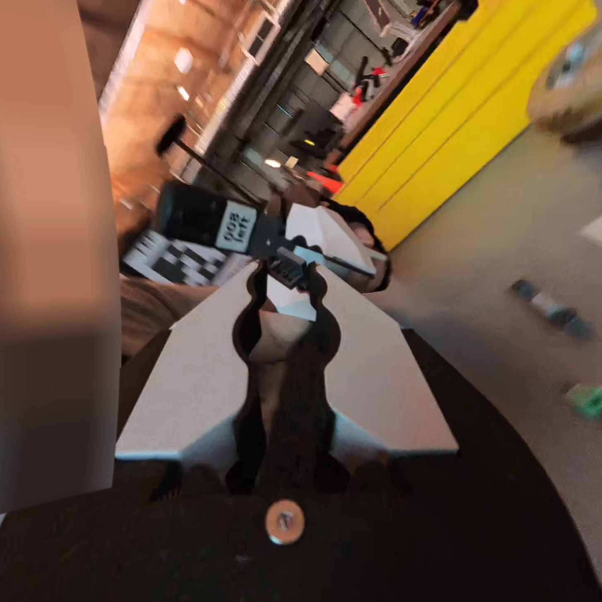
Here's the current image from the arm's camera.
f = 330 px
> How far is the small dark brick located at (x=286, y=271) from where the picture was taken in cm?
15.9 centimetres
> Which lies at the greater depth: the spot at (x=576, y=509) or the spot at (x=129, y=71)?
the spot at (x=129, y=71)
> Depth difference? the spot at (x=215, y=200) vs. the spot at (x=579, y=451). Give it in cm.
12.0 centimetres
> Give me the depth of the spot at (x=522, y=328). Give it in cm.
19.2 centimetres
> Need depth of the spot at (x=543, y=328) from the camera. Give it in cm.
18.1 centimetres
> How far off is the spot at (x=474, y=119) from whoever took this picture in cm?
32.5 centimetres
